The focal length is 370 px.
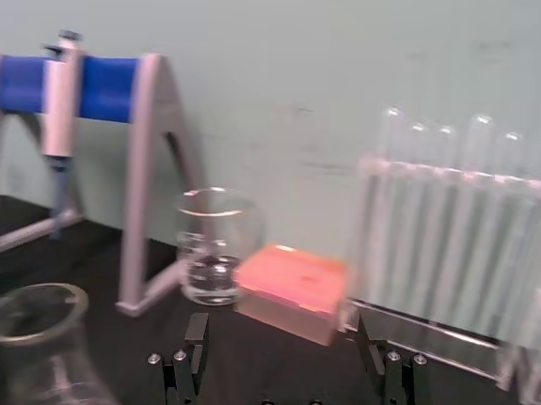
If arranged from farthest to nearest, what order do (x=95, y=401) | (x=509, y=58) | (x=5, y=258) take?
(x=5, y=258)
(x=509, y=58)
(x=95, y=401)

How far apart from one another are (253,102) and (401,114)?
0.553 ft

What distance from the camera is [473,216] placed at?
0.36 meters

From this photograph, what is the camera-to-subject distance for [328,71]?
0.39 meters

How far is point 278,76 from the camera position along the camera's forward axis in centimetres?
41.4

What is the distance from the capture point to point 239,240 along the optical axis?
1.368 feet

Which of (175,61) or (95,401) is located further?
(175,61)

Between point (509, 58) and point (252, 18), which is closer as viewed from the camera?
point (509, 58)

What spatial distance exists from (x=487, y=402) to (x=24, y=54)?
776 mm

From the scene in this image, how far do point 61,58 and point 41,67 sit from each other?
0.08m

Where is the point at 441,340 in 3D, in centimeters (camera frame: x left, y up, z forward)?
(-17.9, -14.5, 38.5)

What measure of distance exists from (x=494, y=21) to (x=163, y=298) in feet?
1.42

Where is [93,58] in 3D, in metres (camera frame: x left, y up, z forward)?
(0.200, 0.163, 0.416)

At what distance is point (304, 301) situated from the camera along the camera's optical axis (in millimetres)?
371

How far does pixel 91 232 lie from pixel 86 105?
26.2cm

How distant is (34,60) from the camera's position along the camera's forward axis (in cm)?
45.5

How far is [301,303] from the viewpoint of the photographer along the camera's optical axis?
0.37 metres

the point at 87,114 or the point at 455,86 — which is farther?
the point at 87,114

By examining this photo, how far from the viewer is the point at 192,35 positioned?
44.8cm

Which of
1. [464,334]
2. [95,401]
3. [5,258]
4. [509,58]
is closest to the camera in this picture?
[95,401]

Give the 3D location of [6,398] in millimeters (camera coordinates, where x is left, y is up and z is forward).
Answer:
(219, -163, 300)

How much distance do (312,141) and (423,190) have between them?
12.9 cm

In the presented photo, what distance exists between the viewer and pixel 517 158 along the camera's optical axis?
331 millimetres
